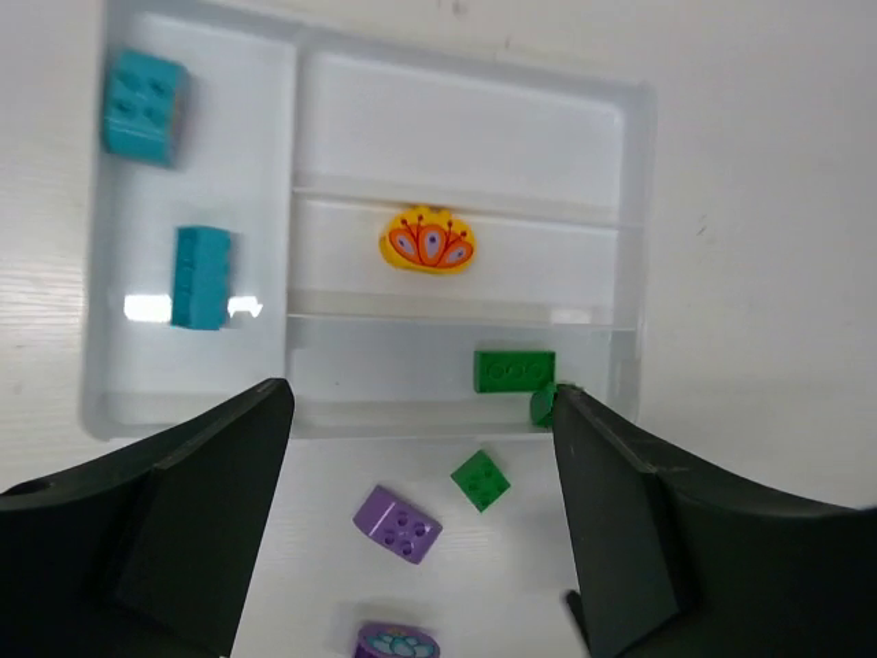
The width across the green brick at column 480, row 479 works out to 3.0 centimeters.
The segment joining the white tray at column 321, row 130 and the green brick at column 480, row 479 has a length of 27.4 centimeters.
